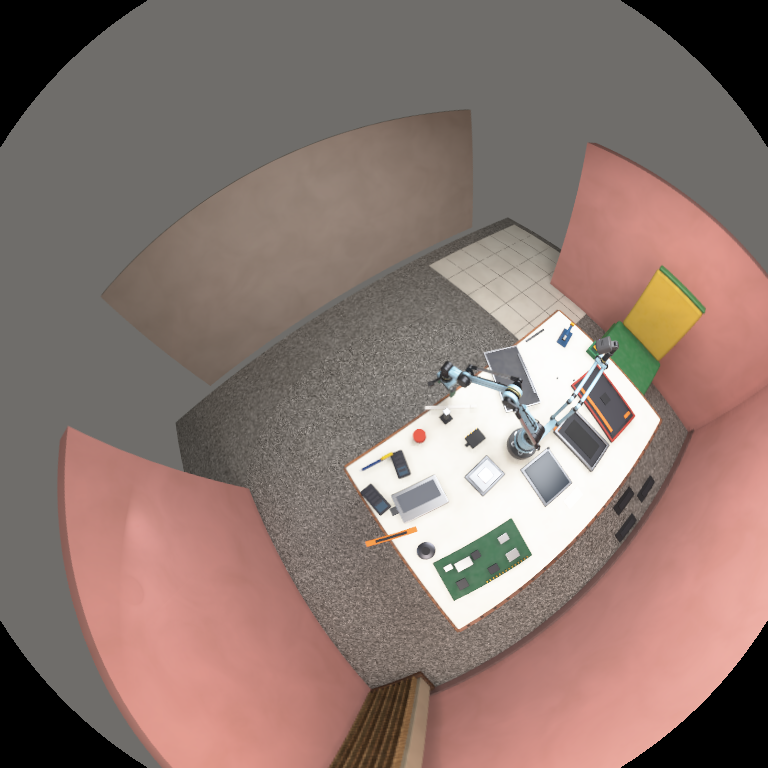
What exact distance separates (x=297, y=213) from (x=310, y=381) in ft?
5.167

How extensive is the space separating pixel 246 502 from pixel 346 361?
158.7 cm

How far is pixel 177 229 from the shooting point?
1.441m

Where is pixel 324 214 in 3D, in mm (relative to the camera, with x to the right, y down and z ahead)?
(-548, -1562, 2128)

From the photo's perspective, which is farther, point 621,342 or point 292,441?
point 292,441

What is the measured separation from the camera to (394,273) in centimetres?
300.4

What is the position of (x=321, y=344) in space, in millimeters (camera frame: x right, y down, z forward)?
(-639, -404, 2710)

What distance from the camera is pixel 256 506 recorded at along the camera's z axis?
2060 mm

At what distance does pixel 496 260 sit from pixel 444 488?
9.120 ft

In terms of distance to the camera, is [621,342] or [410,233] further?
[410,233]

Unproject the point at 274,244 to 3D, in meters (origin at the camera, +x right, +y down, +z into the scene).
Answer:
(-0.986, -1.256, 2.088)

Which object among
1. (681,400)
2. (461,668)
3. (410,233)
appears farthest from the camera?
(410,233)

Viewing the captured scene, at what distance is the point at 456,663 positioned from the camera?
1210mm

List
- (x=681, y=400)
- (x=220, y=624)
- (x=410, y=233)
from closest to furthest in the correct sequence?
(x=220, y=624), (x=681, y=400), (x=410, y=233)

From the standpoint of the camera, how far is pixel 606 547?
1364mm

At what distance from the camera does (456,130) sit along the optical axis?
1923 millimetres

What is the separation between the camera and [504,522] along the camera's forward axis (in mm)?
1083

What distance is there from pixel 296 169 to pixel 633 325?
301.6 centimetres

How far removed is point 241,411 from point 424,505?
2.155 m

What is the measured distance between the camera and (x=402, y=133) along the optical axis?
5.817ft

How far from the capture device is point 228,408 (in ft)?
8.473

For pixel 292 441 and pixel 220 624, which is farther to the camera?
pixel 292 441

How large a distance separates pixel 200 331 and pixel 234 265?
2.503 feet
